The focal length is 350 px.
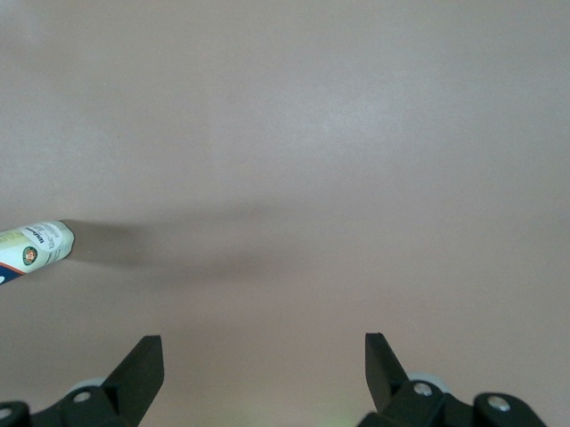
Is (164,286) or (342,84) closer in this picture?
(342,84)

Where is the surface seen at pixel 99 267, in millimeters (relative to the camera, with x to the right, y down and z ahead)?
(-345, 96, 629)

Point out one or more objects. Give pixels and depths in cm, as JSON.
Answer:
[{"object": "can", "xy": [36, 245], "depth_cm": 52.3}]

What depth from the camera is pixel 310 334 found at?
0.652 m

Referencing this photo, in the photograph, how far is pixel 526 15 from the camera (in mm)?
561

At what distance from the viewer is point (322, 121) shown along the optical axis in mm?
588

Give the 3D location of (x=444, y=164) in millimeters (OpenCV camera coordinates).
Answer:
(276, -89, 601)

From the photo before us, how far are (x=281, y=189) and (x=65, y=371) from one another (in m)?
0.549

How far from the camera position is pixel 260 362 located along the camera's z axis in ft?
2.169

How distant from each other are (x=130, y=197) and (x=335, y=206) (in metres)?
0.363

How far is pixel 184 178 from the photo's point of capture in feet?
1.979

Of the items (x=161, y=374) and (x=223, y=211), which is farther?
(x=223, y=211)

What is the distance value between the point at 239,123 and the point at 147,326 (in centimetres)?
41.6

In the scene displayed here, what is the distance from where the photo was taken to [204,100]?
58.2 cm

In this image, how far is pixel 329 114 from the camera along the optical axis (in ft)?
1.923

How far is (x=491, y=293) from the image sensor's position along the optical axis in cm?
64.0

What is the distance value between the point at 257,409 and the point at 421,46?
732mm

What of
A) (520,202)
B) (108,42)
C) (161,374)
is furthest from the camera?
(520,202)
